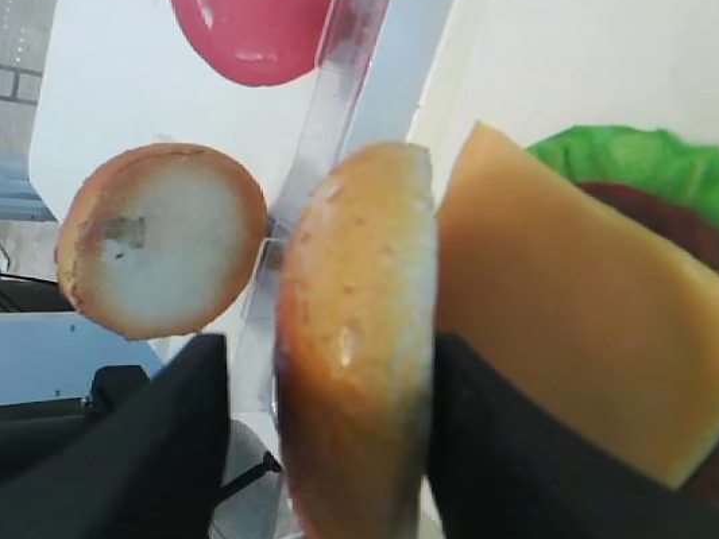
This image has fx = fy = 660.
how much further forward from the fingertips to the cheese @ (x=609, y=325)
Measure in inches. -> Roughly 1.0 inches.
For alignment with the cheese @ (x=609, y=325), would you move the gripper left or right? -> Right.
